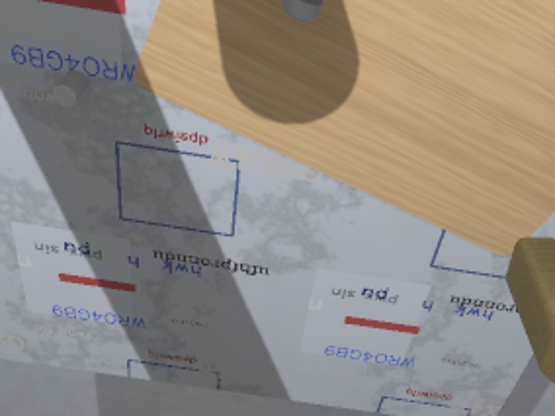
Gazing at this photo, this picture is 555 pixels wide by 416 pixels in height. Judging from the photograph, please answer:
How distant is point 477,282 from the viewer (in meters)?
0.53

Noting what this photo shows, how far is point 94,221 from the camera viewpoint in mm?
531

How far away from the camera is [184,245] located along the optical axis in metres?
0.54

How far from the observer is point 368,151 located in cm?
45.6

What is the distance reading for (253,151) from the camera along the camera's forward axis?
18.46 inches
